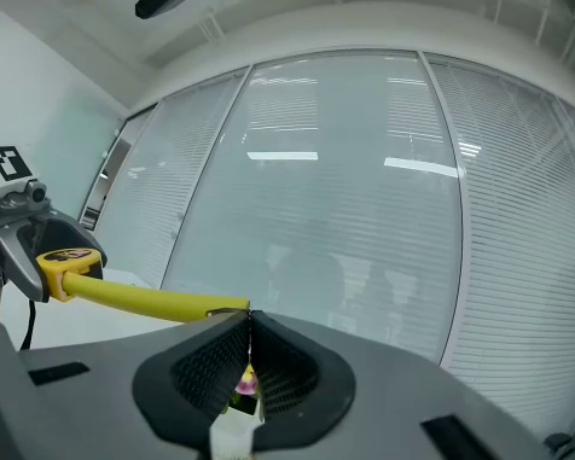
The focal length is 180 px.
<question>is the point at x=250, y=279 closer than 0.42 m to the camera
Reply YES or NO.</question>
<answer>NO</answer>
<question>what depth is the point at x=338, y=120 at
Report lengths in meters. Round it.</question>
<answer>0.70 m or so.</answer>
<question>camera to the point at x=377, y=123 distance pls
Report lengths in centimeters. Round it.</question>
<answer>The depth is 65 cm.</answer>
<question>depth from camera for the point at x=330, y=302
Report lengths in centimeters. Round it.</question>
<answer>The camera is 54 cm from the point at x=330, y=302.</answer>
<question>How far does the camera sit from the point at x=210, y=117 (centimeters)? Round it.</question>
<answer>Its depth is about 94 cm.</answer>
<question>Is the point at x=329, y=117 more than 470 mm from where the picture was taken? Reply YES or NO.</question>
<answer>YES</answer>
